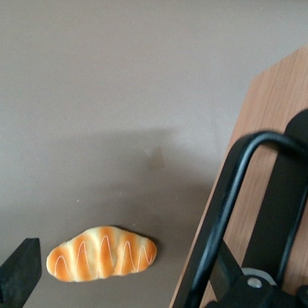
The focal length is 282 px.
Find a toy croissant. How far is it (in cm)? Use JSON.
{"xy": [101, 252], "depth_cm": 33.4}
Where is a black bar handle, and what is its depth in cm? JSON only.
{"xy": [227, 206], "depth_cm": 11.6}
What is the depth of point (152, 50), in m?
0.408
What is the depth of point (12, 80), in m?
0.373
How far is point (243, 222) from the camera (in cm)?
16.7
